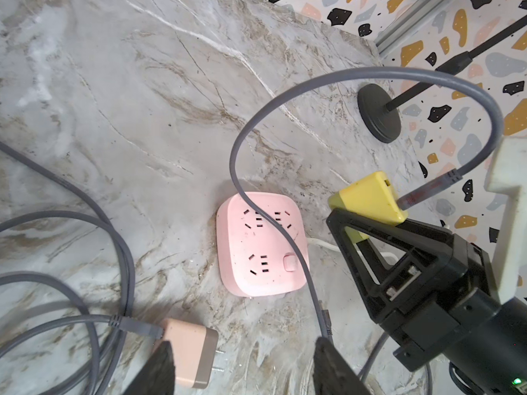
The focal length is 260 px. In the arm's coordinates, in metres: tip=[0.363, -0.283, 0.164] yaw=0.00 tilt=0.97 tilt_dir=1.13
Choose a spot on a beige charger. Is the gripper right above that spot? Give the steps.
Beige charger: pixel (189, 351)
Spot straight below the gripper: (153, 333)
Error right in the image: about 0.027 m
Error up in the image: about -0.012 m
Image right, in the arm's axes = (cos(yaw), sin(yaw)) = (cos(0.00), sin(0.00)) = (1.000, 0.000)
Image up, in the arm's axes = (-sin(yaw), cos(yaw)) = (0.000, 1.000)
Move = error right * image right + error up * image up = 0.027 * (1.000, 0.000) + (-0.012) * (0.000, 1.000) = (0.027, -0.012) m
Goal = tip + move = (0.363, -0.283) + (0.027, -0.012) = (0.390, -0.295) m
Length of the move = sqrt(0.027^2 + (-0.012)^2) = 0.030 m
Lined up (within 0.02 m)? 0.030 >= 0.02, so no
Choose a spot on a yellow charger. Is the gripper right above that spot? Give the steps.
Yellow charger: pixel (369, 197)
Spot straight below the gripper: (153, 333)
Error right in the image: about 0.125 m
Error up in the image: about 0.090 m
Image right, in the arm's axes = (cos(yaw), sin(yaw)) = (cos(0.00), sin(0.00)) = (1.000, 0.000)
Image up, in the arm's axes = (-sin(yaw), cos(yaw)) = (0.000, 1.000)
Move = error right * image right + error up * image up = 0.125 * (1.000, 0.000) + 0.090 * (0.000, 1.000) = (0.125, 0.090) m
Goal = tip + move = (0.363, -0.283) + (0.125, 0.090) = (0.488, -0.193) m
Length of the move = sqrt(0.125^2 + 0.090^2) = 0.154 m
Lined up (within 0.02 m)? 0.154 >= 0.02, so no
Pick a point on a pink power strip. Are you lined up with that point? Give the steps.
Pink power strip: pixel (259, 245)
Spot straight below the gripper: (153, 333)
Error right in the image: about 0.091 m
Error up in the image: about 0.071 m
Image right, in the arm's axes = (cos(yaw), sin(yaw)) = (cos(0.00), sin(0.00)) = (1.000, 0.000)
Image up, in the arm's axes = (-sin(yaw), cos(yaw)) = (0.000, 1.000)
Move = error right * image right + error up * image up = 0.091 * (1.000, 0.000) + 0.071 * (0.000, 1.000) = (0.091, 0.071) m
Goal = tip + move = (0.363, -0.283) + (0.091, 0.071) = (0.454, -0.212) m
Length of the move = sqrt(0.091^2 + 0.071^2) = 0.115 m
Lined up (within 0.02 m)? 0.115 >= 0.02, so no
